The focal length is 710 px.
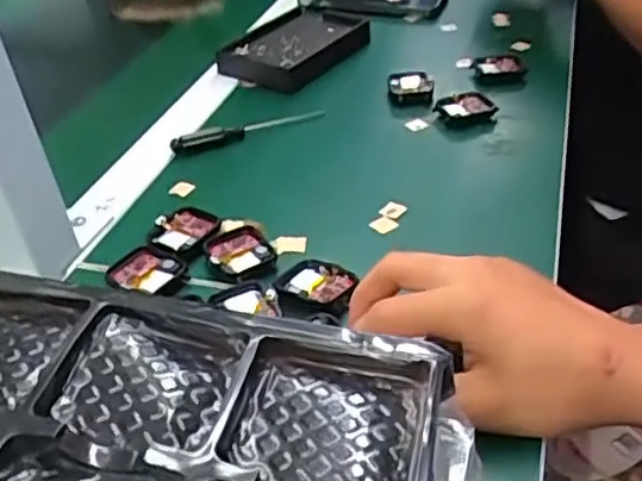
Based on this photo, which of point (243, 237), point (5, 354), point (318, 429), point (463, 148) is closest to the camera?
point (318, 429)

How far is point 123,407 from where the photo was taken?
0.682 feet

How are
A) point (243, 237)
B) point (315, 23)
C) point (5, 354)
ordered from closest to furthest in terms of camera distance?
point (5, 354) < point (243, 237) < point (315, 23)

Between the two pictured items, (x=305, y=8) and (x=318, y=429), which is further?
(x=305, y=8)

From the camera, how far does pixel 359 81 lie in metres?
0.65

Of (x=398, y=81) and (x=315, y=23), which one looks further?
(x=315, y=23)

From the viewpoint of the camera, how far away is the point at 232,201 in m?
0.64

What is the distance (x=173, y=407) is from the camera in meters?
0.21

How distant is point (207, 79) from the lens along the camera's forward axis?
688mm

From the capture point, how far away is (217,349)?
8.92 inches

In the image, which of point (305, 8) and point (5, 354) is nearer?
point (5, 354)

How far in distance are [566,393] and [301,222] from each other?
39.2 cm

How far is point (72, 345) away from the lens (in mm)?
230

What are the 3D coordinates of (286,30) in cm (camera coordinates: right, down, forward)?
(-3.3, -20.5, 69.5)

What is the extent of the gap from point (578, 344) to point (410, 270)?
0.09m

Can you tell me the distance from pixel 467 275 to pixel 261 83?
382 millimetres

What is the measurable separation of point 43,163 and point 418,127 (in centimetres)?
28.8

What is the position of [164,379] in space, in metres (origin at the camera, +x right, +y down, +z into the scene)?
(-0.046, 0.041, 0.213)

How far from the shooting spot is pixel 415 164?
600 millimetres

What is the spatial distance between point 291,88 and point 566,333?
41.3 cm

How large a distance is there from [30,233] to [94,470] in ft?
0.87

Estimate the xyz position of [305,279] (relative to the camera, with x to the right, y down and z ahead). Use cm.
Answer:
(-0.9, 2.3, 42.3)

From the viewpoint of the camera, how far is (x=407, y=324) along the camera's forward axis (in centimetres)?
33.4
